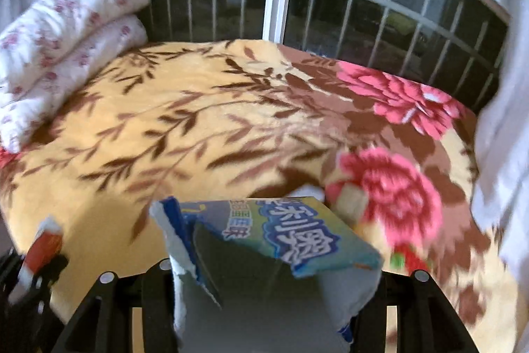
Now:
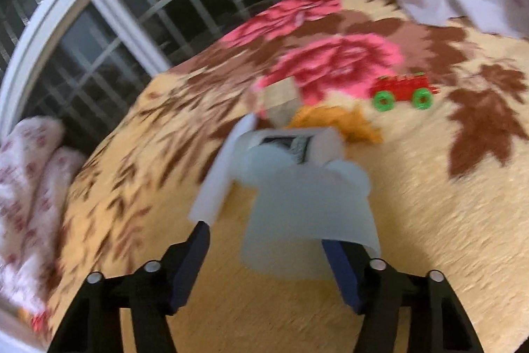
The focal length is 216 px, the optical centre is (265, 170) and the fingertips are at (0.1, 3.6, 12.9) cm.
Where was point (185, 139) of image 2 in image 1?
[257, 145]
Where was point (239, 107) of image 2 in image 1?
[315, 164]
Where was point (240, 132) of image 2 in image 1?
[305, 193]
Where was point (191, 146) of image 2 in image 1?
[258, 159]
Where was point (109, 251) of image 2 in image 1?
[125, 178]
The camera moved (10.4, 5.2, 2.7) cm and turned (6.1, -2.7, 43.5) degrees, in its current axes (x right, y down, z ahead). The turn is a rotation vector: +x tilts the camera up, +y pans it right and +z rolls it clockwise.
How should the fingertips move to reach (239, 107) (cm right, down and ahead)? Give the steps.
In image 1: (315, 164)
Lens distortion: small
Corrected for the turn = (315, 164) rotated by (-6.1, 2.7, -43.5) degrees = (315, 148)
Parallax in x = 315 − 239 = 76 px
Pixels from centre = 315 − 265 = 50 px
Depth = (focal length × move right − pixels from centre × move ahead) / parallax = (216 × 10.4 − 50 × 2.7) / 76 = (2246.4 − 135) / 76 = 2111.4 / 76 = 27.8 cm
Right of the camera ≈ -3.4 cm
Down from the camera ≈ -8.4 cm
From the fingertips = (right, down, depth) − fingertips = (-3.4, -8.4, 27.8) − (0.1, 3.6, 12.9) = (-3.5, -12.0, 14.9) cm
Between the fingers? no
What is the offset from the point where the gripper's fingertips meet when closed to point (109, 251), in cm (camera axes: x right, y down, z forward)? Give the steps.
In image 1: (125, 178)
Lens distortion: too large to triangulate
Depth by eye ≈ 23.0 cm
Right of the camera ≈ -22.1 cm
Down from the camera ≈ 11.4 cm
From the fingertips = (right, down, depth) − fingertips = (-22.1, 11.4, 23.0) − (0.1, 3.6, 12.9) = (-22.2, 7.8, 10.1) cm
Between the fingers? no
